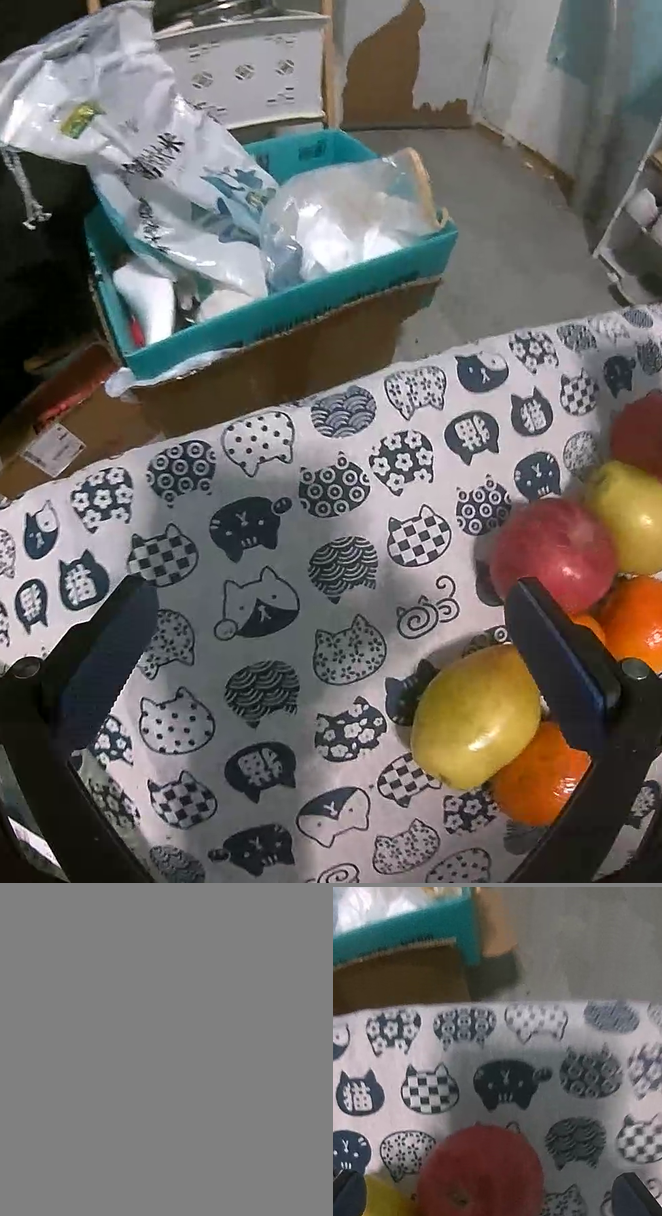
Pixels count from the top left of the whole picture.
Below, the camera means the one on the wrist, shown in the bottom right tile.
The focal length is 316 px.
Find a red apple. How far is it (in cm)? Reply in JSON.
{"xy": [481, 1185], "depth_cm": 14.6}
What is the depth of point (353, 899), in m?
0.304
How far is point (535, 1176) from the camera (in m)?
0.157
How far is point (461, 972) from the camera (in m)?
0.407
